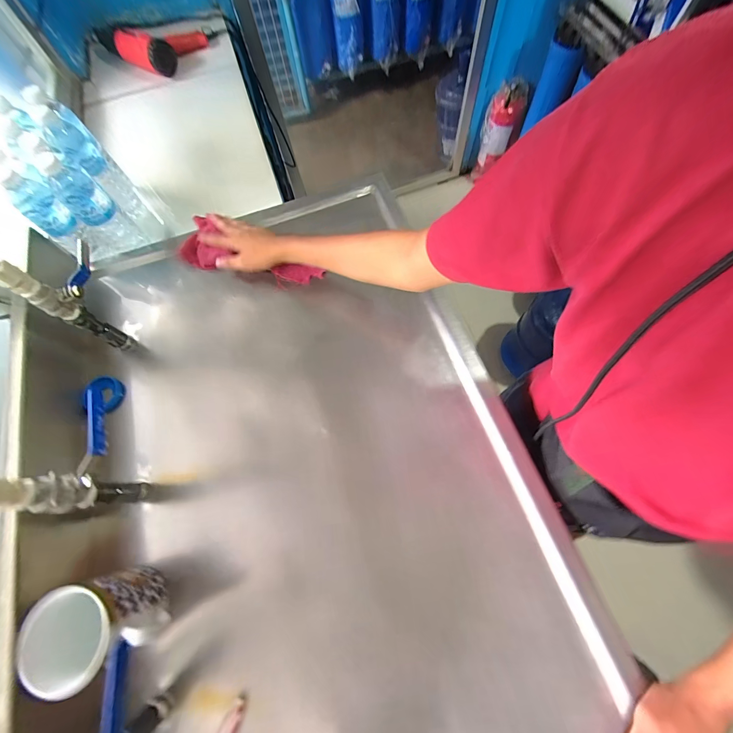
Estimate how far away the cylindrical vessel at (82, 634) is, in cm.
36.2
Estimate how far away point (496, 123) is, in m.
1.409
